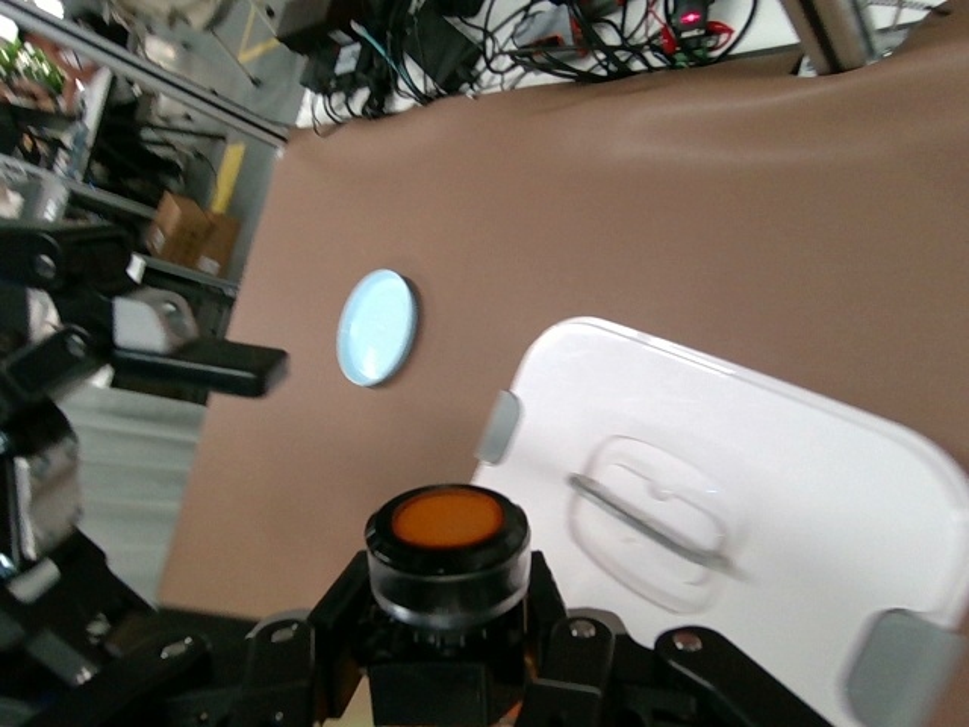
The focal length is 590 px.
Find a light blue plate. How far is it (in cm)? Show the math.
Position in the image: (379, 321)
Endpoints: (358, 384), (395, 273)
Span in pixels = sqrt((395 - 358)**2 + (384 - 273)**2) = 117 px
Physical span ~ 18.4 cm
Depth = focal length * physical span / span in pixels = 590 * 18.4 / 117 = 92.8 cm
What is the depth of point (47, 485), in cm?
25.5
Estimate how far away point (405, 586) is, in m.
0.112
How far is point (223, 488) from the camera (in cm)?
121.9
